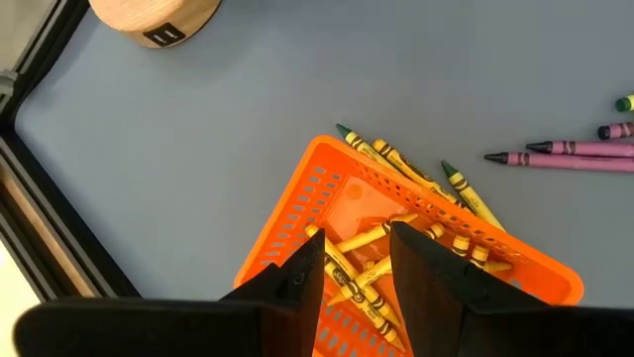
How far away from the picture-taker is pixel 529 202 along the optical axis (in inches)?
7.94

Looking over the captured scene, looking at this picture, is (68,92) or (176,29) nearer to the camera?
(176,29)

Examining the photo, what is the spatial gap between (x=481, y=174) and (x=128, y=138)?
1.032ft

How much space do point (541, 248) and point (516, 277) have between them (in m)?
0.03

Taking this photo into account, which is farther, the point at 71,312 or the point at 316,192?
the point at 316,192

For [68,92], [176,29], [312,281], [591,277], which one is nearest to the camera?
[312,281]

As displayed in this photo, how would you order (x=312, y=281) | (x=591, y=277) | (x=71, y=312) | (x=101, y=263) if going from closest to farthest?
(x=71, y=312)
(x=312, y=281)
(x=591, y=277)
(x=101, y=263)

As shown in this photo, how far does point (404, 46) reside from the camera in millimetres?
233

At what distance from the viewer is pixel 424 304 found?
0.07 meters

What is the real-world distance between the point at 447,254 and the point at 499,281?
14 millimetres

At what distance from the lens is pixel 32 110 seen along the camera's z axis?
36.1 centimetres

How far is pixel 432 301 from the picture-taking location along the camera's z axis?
71 mm

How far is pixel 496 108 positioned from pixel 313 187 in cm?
13.2

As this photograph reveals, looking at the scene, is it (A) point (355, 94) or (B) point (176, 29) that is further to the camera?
(B) point (176, 29)

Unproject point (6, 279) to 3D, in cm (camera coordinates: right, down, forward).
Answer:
(-34.0, 10.5, 34.5)

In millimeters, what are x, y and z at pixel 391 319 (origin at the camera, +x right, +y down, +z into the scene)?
(49, 93, 216)

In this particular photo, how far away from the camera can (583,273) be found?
19.0 centimetres

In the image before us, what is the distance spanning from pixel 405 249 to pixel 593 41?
0.21 metres

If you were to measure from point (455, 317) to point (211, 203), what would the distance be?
24.8 centimetres

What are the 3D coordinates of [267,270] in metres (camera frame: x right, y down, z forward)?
(-0.011, 0.019, 0.071)

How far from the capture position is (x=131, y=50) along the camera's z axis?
31.8 cm

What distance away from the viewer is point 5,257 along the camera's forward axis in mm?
346

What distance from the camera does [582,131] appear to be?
0.639ft
